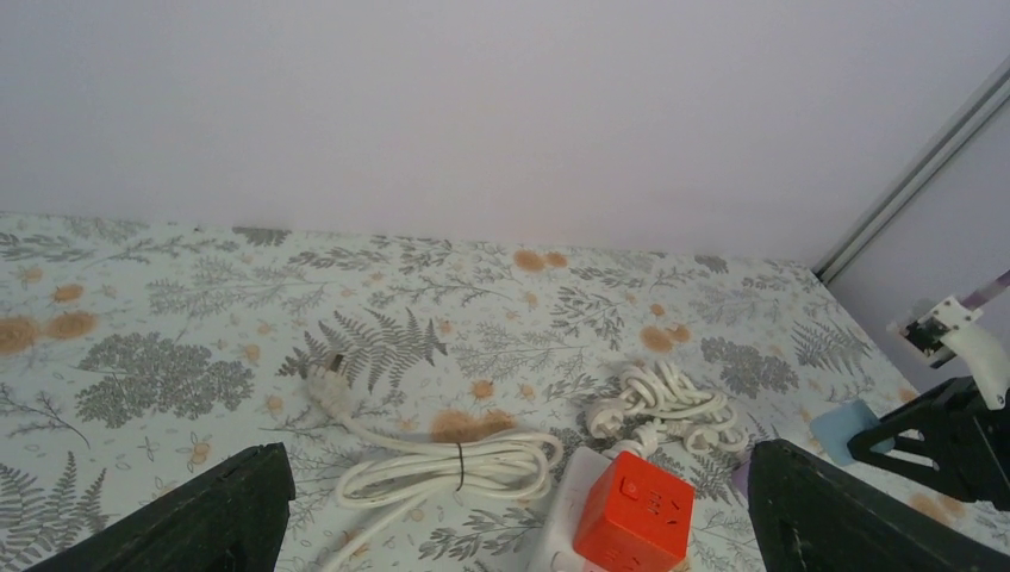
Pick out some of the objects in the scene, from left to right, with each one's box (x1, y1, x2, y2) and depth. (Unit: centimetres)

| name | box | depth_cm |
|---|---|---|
| white coiled cable | [307, 366, 563, 572] | 41.0 |
| white power strip | [528, 447, 612, 572] | 37.1 |
| red cube | [573, 452, 694, 572] | 34.3 |
| white coiled cable | [586, 362, 748, 458] | 51.9 |

